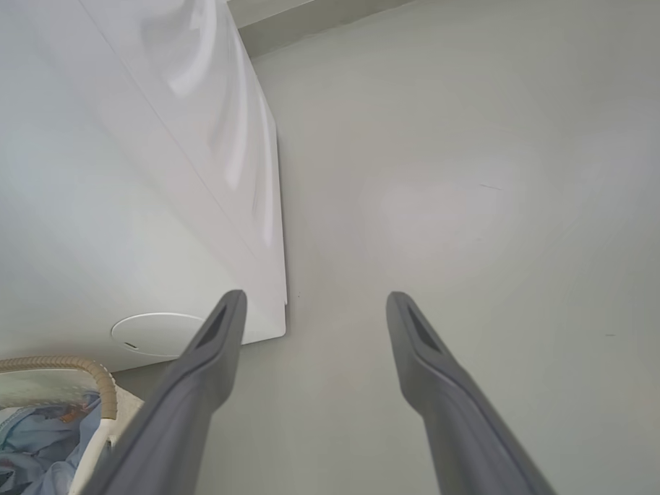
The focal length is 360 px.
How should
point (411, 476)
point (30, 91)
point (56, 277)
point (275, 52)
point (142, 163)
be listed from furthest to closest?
point (275, 52) > point (411, 476) > point (56, 277) > point (142, 163) > point (30, 91)

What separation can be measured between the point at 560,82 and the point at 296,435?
663 mm

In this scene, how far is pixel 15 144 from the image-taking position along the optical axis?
180mm

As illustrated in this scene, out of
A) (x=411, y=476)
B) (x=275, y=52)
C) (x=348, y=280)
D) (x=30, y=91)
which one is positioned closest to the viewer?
(x=30, y=91)

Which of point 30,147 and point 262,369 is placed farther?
point 262,369

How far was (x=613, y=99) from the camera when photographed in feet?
1.84

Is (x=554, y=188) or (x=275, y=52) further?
(x=275, y=52)

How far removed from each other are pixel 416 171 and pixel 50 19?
503mm

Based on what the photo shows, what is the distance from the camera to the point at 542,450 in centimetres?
32.6

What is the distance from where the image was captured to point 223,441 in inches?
15.52

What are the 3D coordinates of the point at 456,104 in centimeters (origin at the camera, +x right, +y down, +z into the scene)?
(21.9, -24.9, 63.0)

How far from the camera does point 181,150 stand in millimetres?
256

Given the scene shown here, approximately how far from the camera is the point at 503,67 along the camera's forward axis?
609mm

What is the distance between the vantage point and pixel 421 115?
25.26 inches

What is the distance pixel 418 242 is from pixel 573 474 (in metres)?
0.29

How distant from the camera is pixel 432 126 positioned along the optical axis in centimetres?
62.9

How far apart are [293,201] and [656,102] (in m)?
0.57

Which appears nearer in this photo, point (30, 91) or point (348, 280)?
point (30, 91)

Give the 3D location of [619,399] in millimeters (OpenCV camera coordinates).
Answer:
(263, 139, 333)

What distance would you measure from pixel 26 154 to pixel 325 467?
1.190 ft

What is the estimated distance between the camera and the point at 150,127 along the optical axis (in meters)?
0.22

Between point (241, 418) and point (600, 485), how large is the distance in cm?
34.4

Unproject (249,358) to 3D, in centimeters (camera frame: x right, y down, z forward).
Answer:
(-10.2, 14.0, 44.5)
